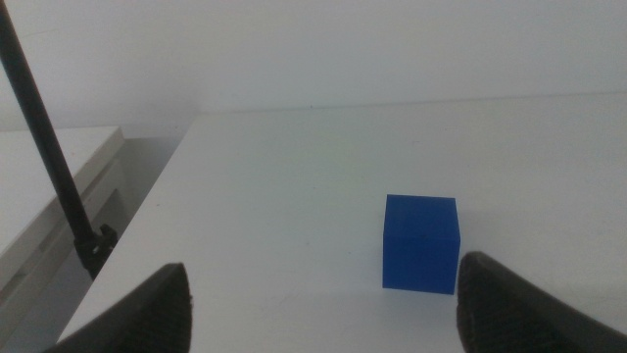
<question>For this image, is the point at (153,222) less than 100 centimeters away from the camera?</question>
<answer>yes</answer>
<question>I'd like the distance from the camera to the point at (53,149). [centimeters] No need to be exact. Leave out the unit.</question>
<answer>42</answer>
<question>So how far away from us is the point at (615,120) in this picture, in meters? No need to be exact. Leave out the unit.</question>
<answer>0.54</answer>
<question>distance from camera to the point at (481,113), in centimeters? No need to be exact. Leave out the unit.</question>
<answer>59</answer>
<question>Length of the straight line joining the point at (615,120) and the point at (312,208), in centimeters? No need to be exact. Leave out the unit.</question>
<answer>39</answer>
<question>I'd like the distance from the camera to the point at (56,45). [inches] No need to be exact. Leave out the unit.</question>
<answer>24</answer>
